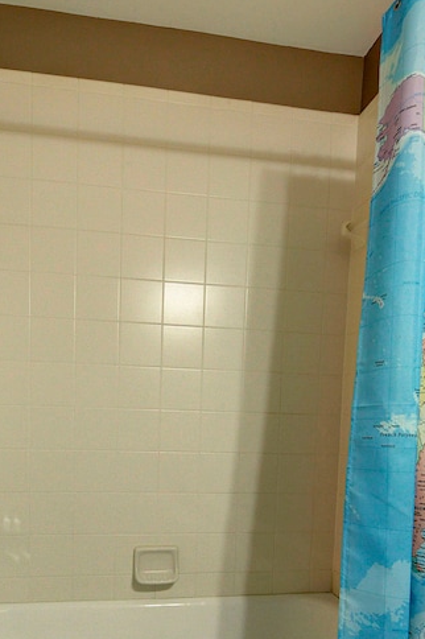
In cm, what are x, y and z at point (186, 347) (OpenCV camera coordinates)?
(-10, 12, 180)

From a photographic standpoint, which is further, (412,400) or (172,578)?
(172,578)

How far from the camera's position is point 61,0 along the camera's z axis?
188cm

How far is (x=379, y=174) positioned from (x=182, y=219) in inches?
32.7

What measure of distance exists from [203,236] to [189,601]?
4.37ft

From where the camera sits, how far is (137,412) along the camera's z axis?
1.72 meters

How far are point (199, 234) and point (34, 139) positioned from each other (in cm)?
64

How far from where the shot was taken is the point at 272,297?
75.9 inches

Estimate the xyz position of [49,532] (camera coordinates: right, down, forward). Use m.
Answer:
(-0.58, 0.76, 1.56)

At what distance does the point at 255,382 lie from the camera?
1850mm

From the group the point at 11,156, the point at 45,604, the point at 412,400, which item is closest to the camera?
the point at 412,400

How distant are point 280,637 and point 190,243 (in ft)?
4.90

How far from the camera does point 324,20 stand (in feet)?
6.51

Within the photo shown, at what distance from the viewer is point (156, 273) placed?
182 cm

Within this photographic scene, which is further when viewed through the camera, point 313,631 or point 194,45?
point 194,45

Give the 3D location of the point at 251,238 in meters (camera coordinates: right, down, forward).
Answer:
(0.13, -0.26, 1.94)

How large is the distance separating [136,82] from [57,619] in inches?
75.1

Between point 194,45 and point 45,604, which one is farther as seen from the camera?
point 194,45

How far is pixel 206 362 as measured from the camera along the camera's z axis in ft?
5.94

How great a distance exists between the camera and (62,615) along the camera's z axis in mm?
1467

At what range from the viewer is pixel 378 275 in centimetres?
111

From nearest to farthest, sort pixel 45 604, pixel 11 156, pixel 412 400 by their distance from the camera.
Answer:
pixel 412 400 → pixel 45 604 → pixel 11 156

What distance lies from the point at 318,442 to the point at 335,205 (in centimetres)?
90
